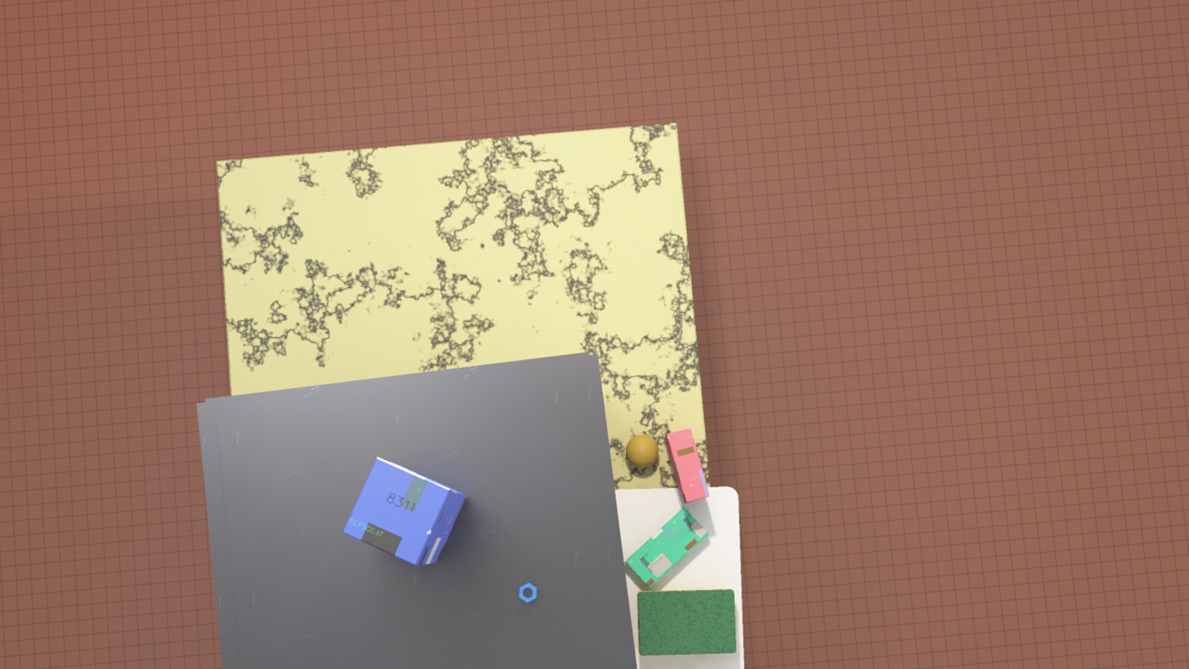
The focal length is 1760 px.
**Question:** Say the depth of the ball at pixel [642, 451].
**Answer:** roughly 2.09 m

**Question:** How far is the spot at pixel [992, 535] beyond the box at pixel [667, 547] as seen from the camera?
**Answer:** roughly 0.86 m

**Question:** distance camera the spot at pixel [679, 430]
**Answer:** roughly 2.06 m

**Question:** Quick sanity check: the spot at pixel [725, 308] more than 2 m out from the camera? (Y/N)
**Answer:** Y

**Question:** Has the spot at pixel [541, 385] got more than 4 m of space between it and the camera? (Y/N)
**Answer:** N

**Question:** Depth of the spot at pixel [748, 604] from the viewer?
**Answer:** roughly 2.94 m

